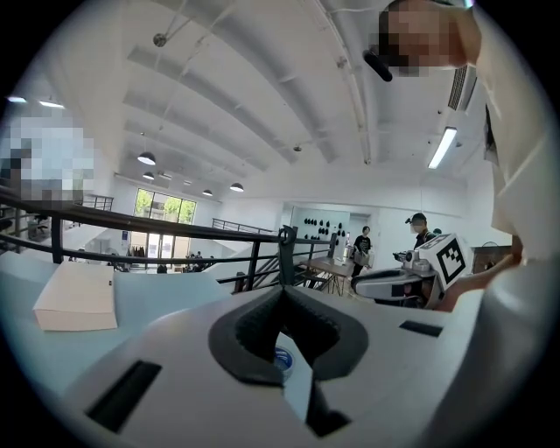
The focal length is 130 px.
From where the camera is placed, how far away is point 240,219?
6.20 metres

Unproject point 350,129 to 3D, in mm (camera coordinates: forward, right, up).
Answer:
(2505, 1619, 2206)

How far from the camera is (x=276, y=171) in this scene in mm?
5390

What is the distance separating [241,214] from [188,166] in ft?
11.36

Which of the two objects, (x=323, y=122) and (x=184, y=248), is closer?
(x=323, y=122)

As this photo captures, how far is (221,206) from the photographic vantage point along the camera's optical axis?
678.1 cm

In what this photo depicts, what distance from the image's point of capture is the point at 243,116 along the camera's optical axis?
9.394 ft

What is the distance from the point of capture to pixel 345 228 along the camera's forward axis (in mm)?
5192

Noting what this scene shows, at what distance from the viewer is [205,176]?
19.378 feet

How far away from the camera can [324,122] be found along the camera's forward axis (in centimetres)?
256.1

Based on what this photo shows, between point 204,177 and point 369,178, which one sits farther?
point 204,177

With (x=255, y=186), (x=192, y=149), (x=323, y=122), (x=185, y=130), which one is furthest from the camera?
(x=255, y=186)

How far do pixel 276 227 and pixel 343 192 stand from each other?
282.1 cm

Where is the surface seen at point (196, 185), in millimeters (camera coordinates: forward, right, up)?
(5822, -4235, 1856)

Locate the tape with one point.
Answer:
(282,358)

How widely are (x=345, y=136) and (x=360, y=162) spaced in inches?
50.24

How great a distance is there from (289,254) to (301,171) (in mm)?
4241

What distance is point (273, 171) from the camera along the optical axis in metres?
5.48
